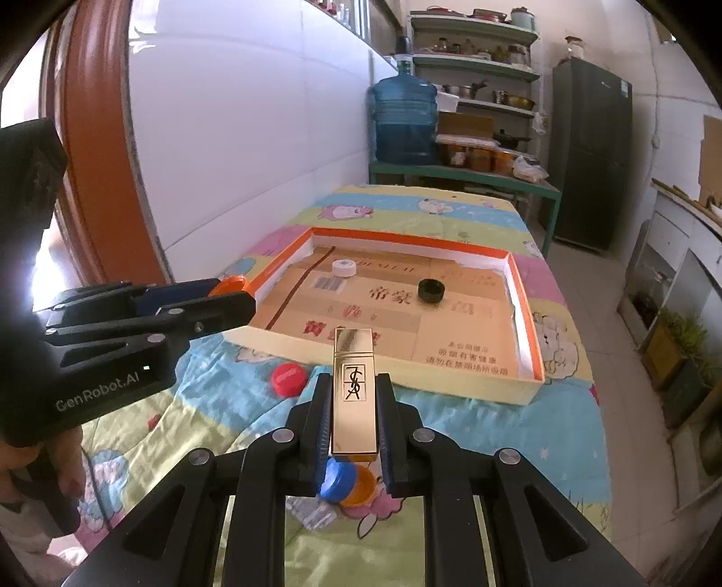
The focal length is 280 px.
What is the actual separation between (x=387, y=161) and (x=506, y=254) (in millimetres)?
889

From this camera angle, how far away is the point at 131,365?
0.065 meters

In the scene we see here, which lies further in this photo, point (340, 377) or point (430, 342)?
point (430, 342)

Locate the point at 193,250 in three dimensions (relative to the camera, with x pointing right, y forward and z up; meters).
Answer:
(-0.231, 0.342, 0.083)

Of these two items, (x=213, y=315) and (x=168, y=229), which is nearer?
(x=213, y=315)

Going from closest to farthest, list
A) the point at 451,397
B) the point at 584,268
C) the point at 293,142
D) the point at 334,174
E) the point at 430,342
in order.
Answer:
the point at 451,397 → the point at 430,342 → the point at 293,142 → the point at 334,174 → the point at 584,268

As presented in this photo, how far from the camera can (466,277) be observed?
0.342 metres

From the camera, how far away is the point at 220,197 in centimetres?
36.7

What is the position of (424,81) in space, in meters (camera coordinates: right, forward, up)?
(0.272, 0.802, 0.901)

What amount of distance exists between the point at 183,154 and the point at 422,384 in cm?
39.4

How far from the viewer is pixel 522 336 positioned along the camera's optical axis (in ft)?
0.794

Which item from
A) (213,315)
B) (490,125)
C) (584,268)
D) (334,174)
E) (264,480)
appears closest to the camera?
(264,480)

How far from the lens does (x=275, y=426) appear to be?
0.196 m

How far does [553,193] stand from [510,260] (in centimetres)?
84.9

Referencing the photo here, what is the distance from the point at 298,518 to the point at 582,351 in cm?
31.2

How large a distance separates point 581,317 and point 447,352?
4.202ft

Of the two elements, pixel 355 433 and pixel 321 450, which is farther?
pixel 355 433

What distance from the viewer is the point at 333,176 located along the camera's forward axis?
73.9 cm

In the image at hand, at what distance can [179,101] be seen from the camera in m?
0.233

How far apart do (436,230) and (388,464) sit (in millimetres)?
469

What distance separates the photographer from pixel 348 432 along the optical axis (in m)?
0.099

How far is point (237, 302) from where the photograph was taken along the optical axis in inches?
5.30

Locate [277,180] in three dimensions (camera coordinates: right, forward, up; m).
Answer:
(-0.156, 0.498, 0.255)
